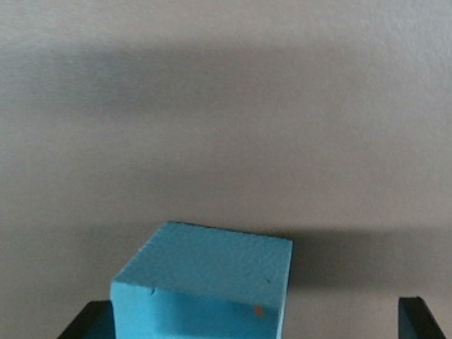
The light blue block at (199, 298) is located 0.8 in from the end effector's fingertips.
